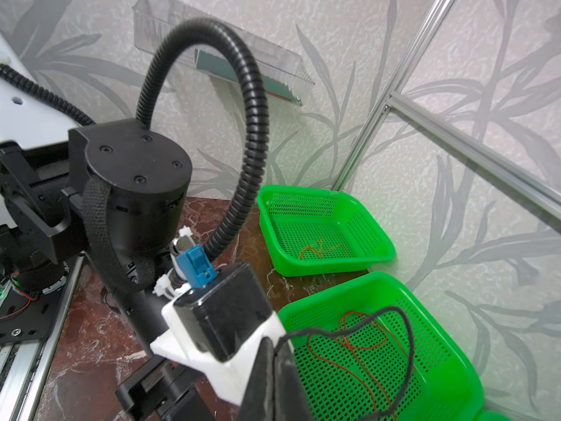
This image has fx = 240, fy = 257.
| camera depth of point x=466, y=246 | 54.1 cm. |
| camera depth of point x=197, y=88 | 57.5 cm. |
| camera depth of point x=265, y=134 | 9.2 cm. |
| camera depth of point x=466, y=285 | 53.6 cm. |
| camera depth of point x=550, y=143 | 43.9 cm. |
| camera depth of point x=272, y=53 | 56.7 cm. |
